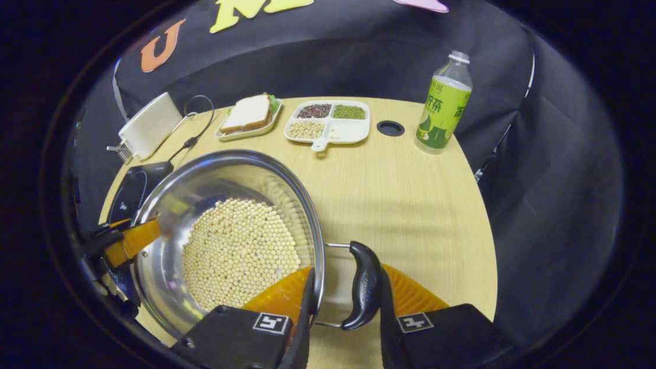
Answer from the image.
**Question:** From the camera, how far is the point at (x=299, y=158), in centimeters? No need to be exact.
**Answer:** 31 cm

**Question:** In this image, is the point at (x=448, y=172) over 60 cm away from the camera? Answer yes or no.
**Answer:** no

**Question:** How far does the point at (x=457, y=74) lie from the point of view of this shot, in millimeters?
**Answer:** 166 mm

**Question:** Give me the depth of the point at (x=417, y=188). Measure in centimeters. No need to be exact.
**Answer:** 25 cm

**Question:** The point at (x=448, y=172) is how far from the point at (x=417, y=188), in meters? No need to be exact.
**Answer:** 0.08 m

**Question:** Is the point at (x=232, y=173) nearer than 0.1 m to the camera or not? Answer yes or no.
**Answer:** no

